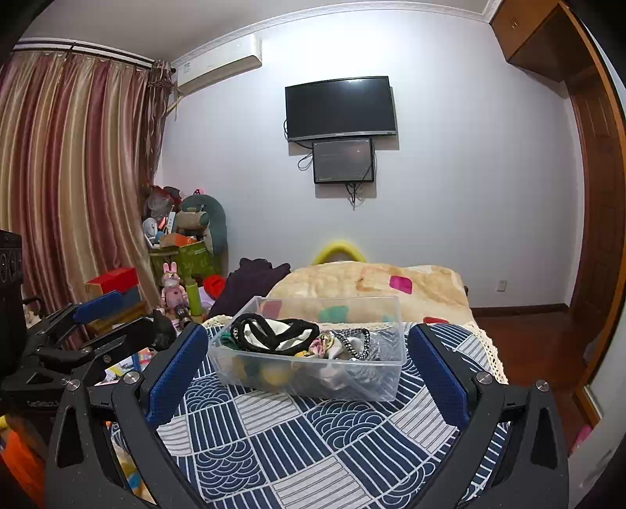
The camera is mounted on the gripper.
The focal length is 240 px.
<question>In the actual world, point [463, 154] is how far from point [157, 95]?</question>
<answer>Around 2.63 metres.</answer>
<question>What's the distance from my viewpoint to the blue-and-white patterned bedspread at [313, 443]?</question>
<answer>Around 0.21 metres.</answer>
